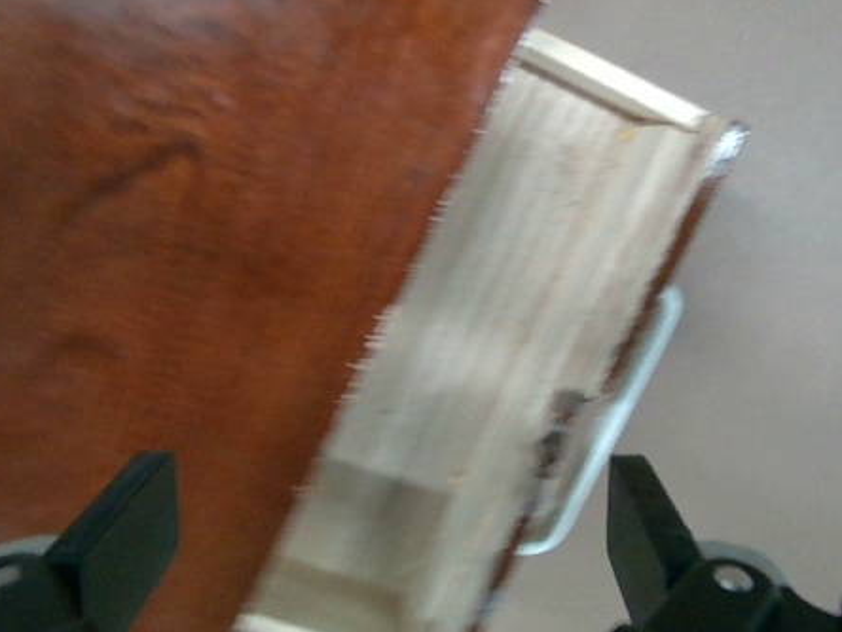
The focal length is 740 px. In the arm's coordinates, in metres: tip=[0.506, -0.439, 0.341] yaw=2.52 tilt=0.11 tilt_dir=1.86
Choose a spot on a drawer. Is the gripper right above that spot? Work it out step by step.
Drawer: at (537, 293)
Where the gripper would land: (384, 317)
Gap right in the picture ≈ 0.085 m
Gap up in the picture ≈ -0.019 m, after correcting for the viewing angle (in raw pixels, the point is above the landing spot)
Picture right, in the arm's axes = (cos(yaw), sin(yaw)) = (cos(2.52), sin(2.52)) = (-0.813, 0.582)
Picture up, in the arm's axes = (-sin(yaw), cos(yaw)) = (-0.582, -0.813)
Move = gap right * picture right + gap up * picture up = 0.085 * (-0.813, 0.582) + (-0.019) * (-0.582, -0.813) = (-0.058, 0.065) m
New position = tip + move = (0.506, -0.439) + (-0.058, 0.065) = (0.448, -0.374) m
Length of the move = sqrt((-0.058)^2 + 0.065^2) = 0.087 m
Lined up (within 0.02 m)? 0.087 >= 0.02, so no
